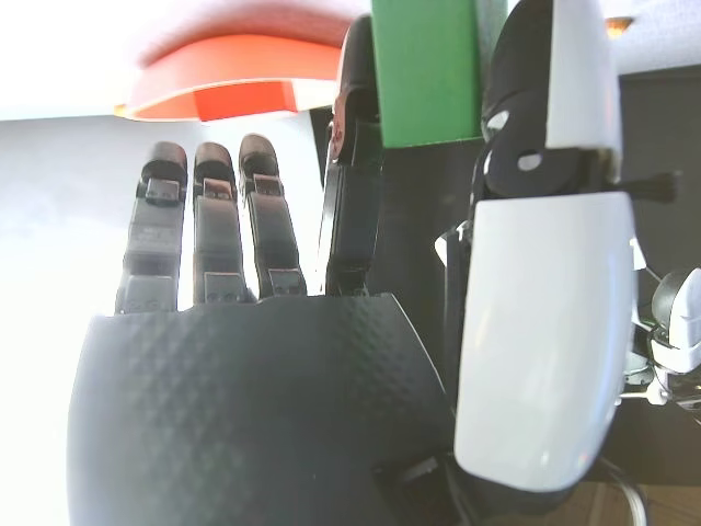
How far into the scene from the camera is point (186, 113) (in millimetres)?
240

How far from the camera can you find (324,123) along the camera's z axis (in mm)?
651

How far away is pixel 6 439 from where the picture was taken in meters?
0.351

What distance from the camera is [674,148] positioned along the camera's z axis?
520 mm

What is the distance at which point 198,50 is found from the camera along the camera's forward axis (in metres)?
0.156

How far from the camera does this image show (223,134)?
506mm

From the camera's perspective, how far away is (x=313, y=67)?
0.171 meters

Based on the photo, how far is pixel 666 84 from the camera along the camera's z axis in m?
0.503
